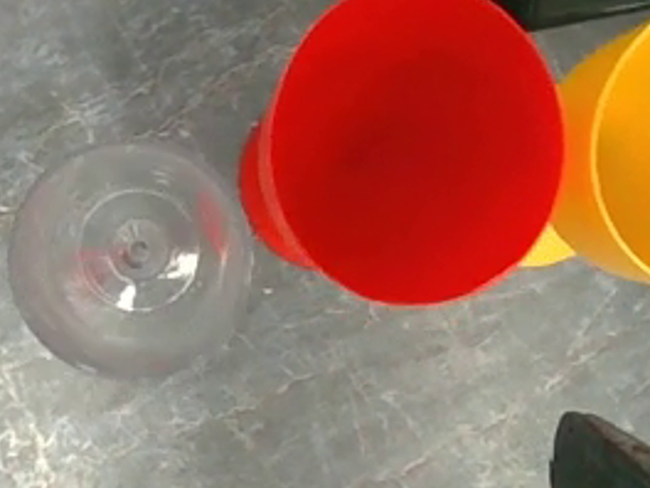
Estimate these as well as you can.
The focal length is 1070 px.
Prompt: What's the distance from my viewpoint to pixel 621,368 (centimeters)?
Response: 47 centimetres

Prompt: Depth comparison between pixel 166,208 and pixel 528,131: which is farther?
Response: Pixel 528,131

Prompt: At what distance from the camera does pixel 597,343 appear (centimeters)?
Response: 46 centimetres

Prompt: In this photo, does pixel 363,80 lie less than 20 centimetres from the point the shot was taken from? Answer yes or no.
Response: No

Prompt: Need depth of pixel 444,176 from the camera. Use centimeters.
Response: 30 centimetres

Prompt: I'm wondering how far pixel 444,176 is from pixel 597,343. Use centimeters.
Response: 19 centimetres

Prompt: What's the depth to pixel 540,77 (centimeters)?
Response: 29 centimetres

